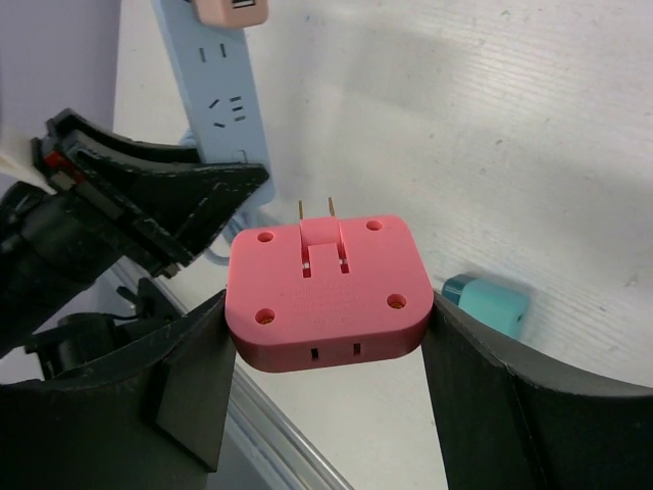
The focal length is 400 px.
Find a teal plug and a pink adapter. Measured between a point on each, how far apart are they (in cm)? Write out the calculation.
Teal plug: pixel (495, 305), depth ≈ 22.3 cm
Pink adapter: pixel (328, 291), depth ≈ 12.6 cm
Difference in the image plane ≈ 9.3 cm
Depth difference = 22.3 − 12.6 = 9.7 cm
Total distance = √(difference in the image plane² + depth difference²) = √(9.3² + 9.7²) = 13.4 cm
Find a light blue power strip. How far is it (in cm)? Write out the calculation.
Location: (209, 56)
Edge pixels: (182, 97), (252, 75)
Size in pixels = √((252 − 182)² + (97 − 75)²) = 73 px
Physical size ≈ 4.5 cm
Distance = focal length × physical size / size in pixels = 400 × 4.5 / 73 = 24.7 cm
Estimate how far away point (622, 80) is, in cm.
19.2
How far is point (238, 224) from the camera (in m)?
0.328
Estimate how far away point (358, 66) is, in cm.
29.1
